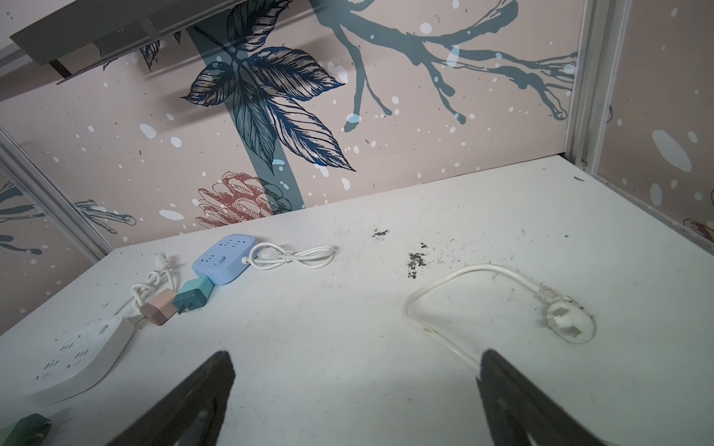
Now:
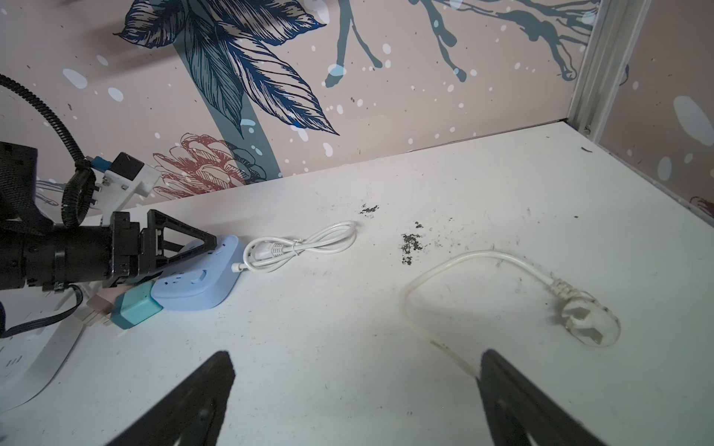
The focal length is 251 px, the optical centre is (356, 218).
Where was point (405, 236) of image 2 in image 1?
[411, 255]
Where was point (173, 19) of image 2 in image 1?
[226, 84]
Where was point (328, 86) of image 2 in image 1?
[346, 131]
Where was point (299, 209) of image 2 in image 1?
[319, 233]
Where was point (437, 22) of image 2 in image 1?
[437, 78]
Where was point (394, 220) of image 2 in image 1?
[402, 242]
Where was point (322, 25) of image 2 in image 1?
[342, 84]
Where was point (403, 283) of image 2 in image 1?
[408, 293]
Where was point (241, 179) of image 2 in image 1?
[270, 210]
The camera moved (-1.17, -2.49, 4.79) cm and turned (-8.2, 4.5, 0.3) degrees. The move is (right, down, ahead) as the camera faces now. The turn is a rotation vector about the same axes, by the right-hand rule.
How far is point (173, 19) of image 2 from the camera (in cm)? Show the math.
In image 1: (226, 84)
Lens distortion: small, but non-square pixels can throw off triangulation
Depth ≈ 38.9 cm
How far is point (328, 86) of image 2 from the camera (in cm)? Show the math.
In image 1: (346, 131)
Lens distortion: small, but non-square pixels can throw off triangulation
Depth ≈ 44.1 cm
